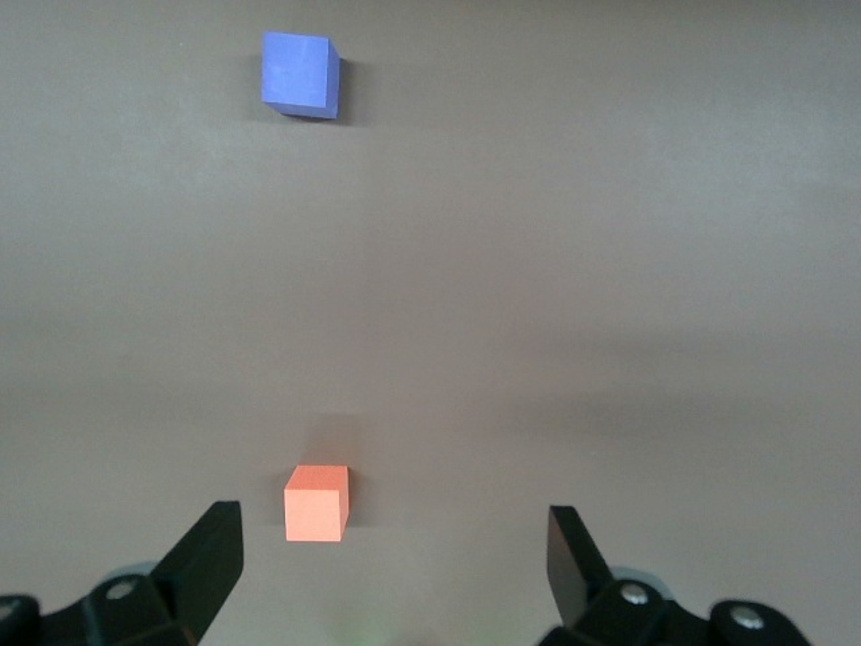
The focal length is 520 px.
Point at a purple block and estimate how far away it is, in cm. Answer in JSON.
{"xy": [299, 74], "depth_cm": 47.0}
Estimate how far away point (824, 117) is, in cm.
54.0
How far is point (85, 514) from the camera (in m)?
0.63
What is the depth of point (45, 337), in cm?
58.0
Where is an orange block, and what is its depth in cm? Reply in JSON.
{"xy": [316, 502], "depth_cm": 56.3}
